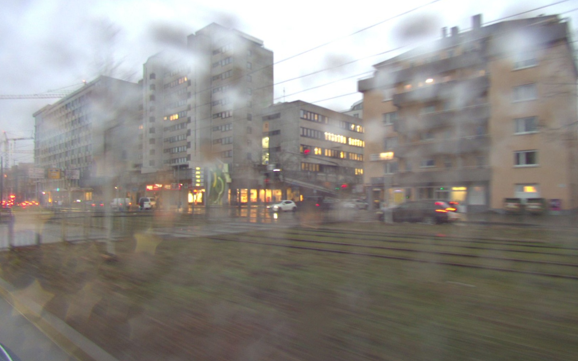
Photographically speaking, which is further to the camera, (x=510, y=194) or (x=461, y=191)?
(x=461, y=191)

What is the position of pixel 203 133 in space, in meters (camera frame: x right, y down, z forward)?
(-18.71, -10.06, 79.84)

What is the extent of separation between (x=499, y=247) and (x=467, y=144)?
25.6 metres

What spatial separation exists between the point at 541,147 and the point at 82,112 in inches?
1306

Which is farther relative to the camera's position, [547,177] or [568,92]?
[547,177]

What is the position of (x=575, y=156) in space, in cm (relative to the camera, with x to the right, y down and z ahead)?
(2749, -224, 3388)

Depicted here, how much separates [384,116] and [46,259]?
123ft

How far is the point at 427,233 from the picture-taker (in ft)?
47.4

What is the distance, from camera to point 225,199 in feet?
182

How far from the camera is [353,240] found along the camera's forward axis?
12857 millimetres

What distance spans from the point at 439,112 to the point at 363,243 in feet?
96.4

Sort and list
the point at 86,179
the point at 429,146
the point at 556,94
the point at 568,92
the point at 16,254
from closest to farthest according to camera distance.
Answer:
the point at 16,254 → the point at 568,92 → the point at 556,94 → the point at 429,146 → the point at 86,179

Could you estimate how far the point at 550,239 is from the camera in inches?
469

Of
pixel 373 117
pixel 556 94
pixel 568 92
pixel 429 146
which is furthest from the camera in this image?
pixel 373 117

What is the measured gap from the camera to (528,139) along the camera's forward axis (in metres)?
30.0

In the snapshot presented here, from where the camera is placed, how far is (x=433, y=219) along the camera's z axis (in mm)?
20055

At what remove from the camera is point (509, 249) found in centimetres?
969

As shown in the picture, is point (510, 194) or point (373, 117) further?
point (373, 117)

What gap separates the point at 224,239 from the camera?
45.6 ft

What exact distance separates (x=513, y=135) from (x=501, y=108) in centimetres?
253

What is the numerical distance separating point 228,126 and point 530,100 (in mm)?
56880

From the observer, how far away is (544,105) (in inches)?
1157

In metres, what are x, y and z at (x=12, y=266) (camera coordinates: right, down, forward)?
(-5.60, 1.69, 7.43)
